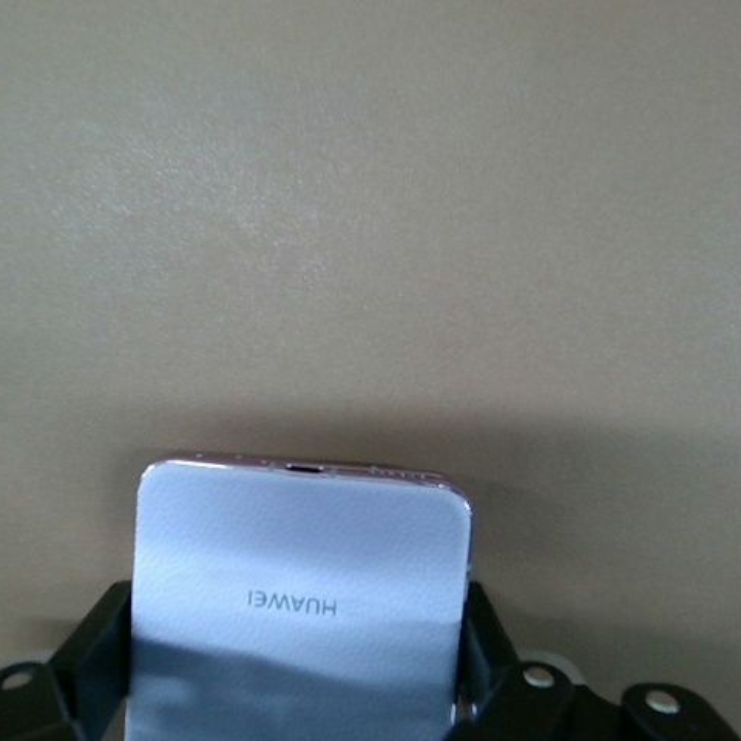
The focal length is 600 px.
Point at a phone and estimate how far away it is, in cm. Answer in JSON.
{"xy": [300, 585], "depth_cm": 12.7}
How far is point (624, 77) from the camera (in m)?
0.138
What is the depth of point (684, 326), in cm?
14.1
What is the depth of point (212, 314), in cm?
14.3
